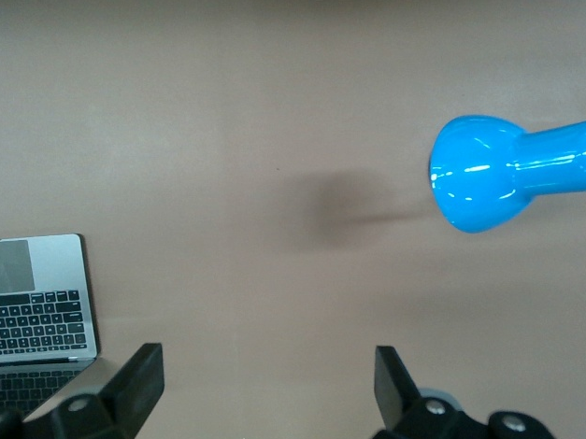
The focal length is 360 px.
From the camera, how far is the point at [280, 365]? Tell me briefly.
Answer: 60.5cm or so.
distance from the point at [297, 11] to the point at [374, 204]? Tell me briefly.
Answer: Just about 31.9cm.
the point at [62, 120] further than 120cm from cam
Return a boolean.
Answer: False
